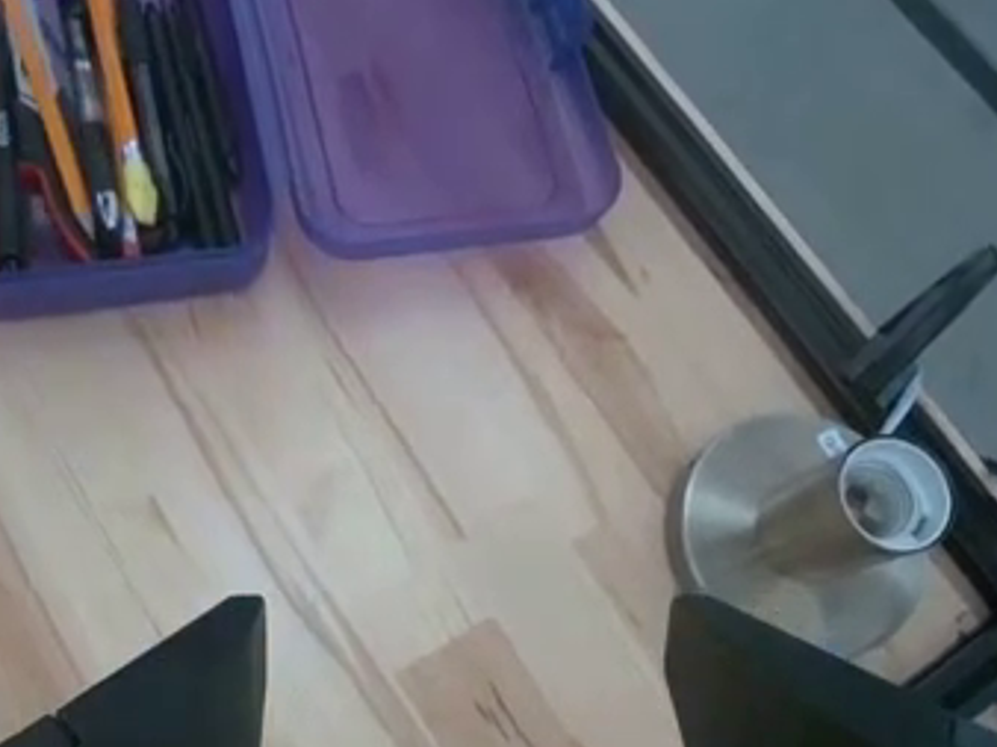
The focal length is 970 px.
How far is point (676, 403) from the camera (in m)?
0.404
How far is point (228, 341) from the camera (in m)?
0.388
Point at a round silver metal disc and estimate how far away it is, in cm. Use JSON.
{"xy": [842, 609], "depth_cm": 35.9}
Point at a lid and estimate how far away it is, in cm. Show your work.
Position in the image: (423, 22)
Opposite edges: (254, 99), (581, 60)
Size in the image = √((581 - 254)² + (99 - 60)²) = 329 px
Actual size ≈ 14.8 cm
Depth = focal length × actual size / size in the image = 970 × 14.8 / 329 = 43.6 cm
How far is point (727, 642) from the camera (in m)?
0.092
